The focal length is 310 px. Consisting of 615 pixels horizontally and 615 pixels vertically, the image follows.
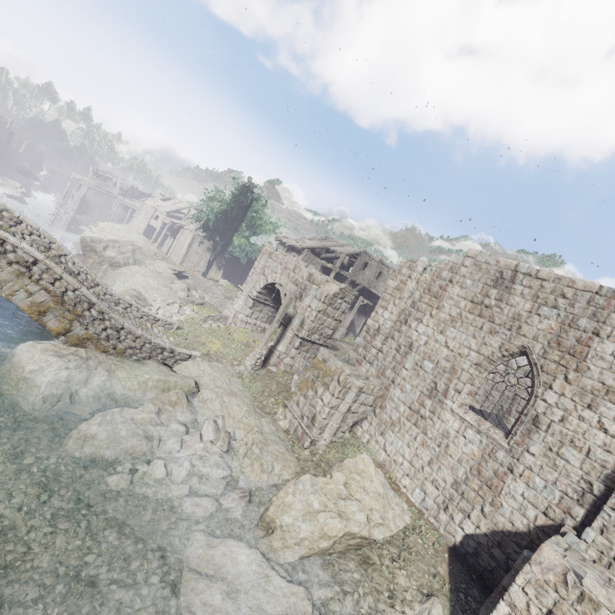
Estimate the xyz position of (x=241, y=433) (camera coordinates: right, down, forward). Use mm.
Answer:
(-2652, 5092, 12391)

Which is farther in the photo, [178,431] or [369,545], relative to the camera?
[178,431]

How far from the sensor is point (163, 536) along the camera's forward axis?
7.76m

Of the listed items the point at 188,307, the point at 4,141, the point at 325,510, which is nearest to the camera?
the point at 325,510

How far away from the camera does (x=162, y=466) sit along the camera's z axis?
30.5 feet

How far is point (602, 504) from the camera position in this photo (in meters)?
8.26

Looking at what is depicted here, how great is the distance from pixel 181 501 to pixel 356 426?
7925mm

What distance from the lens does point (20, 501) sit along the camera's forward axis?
7285 mm

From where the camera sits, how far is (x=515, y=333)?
35.9ft

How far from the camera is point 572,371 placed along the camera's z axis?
9547mm

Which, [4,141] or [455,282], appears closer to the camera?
[455,282]

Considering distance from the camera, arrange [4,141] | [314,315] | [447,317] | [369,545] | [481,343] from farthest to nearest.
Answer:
[4,141] > [314,315] > [447,317] > [481,343] > [369,545]

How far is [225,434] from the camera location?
11359 mm

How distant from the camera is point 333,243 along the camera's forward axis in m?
31.9

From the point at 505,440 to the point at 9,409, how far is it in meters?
15.8

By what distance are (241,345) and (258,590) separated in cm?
1302

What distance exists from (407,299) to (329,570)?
33.8 ft

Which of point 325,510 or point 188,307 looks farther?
point 188,307

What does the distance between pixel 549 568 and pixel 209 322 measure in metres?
19.1

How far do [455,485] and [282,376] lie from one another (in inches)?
362

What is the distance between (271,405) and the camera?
1440 cm

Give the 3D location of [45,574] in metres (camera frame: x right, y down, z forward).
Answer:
(-5.31, 5.41, 6.23)

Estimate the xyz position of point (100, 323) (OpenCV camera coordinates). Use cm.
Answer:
(-832, 64, 1236)
